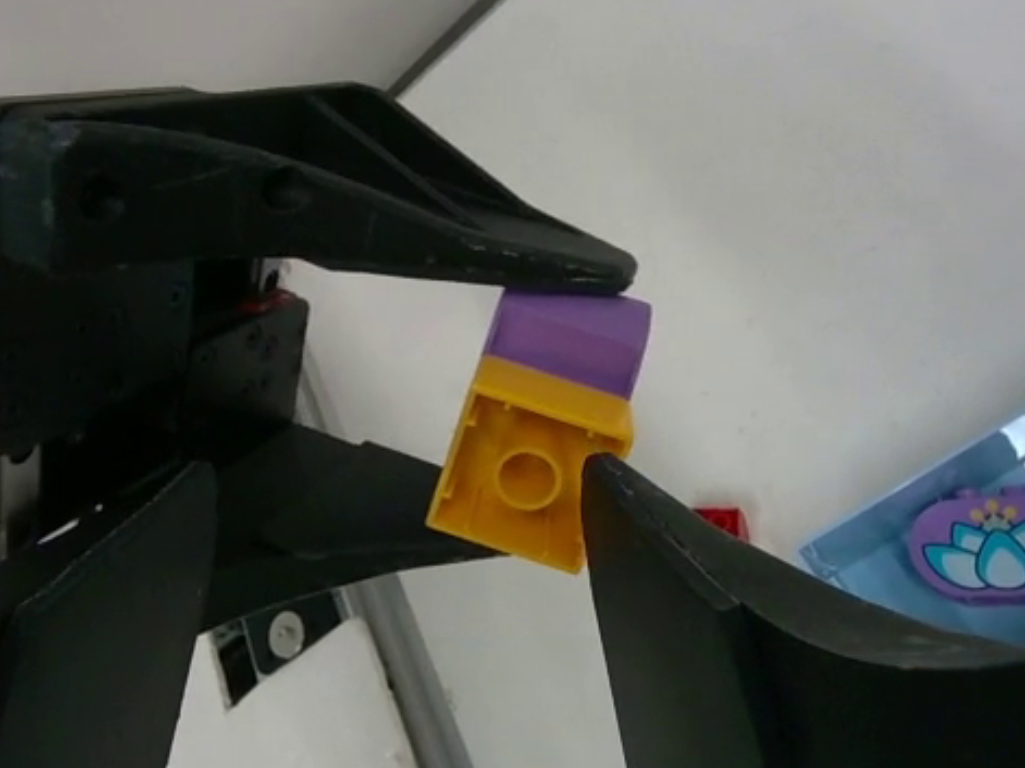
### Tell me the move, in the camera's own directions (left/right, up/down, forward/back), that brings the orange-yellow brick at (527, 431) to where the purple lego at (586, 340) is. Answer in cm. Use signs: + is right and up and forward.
1.3, 1.8, 0.7

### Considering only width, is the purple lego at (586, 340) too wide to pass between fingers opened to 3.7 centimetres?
No

